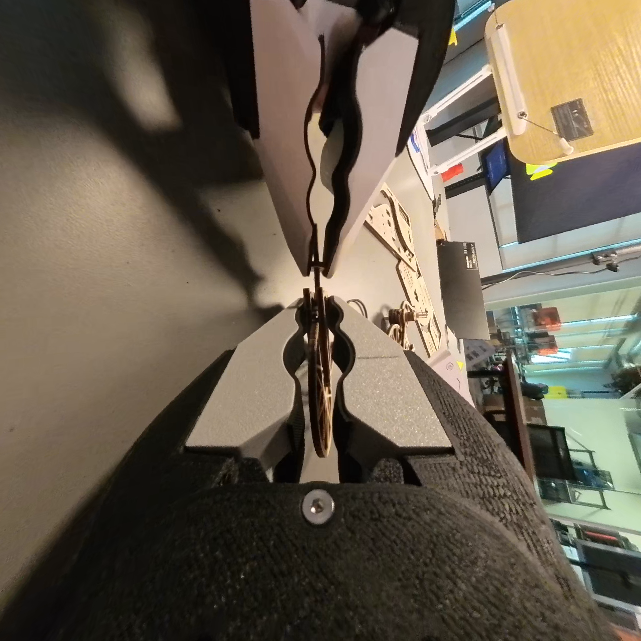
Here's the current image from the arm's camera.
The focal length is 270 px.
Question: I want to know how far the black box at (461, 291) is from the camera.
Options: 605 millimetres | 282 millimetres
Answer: 605 millimetres

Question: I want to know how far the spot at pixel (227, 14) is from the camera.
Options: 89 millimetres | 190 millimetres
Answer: 89 millimetres

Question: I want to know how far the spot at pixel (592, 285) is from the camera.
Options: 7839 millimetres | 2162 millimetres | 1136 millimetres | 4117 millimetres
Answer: 4117 millimetres

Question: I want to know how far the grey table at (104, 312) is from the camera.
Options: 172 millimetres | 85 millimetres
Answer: 85 millimetres

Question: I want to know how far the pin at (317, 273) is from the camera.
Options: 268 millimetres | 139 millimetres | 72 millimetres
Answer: 139 millimetres

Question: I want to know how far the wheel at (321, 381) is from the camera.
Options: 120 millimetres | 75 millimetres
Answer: 120 millimetres

